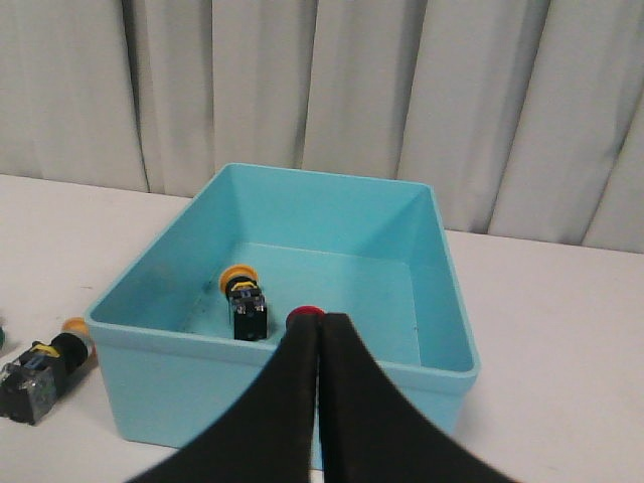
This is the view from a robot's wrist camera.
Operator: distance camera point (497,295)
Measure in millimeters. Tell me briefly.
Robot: That's 555mm.
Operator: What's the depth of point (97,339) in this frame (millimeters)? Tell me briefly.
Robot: About 296mm from the camera.
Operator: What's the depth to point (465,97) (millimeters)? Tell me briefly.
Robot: Approximately 585mm.
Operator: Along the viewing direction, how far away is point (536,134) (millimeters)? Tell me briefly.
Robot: Around 598mm.
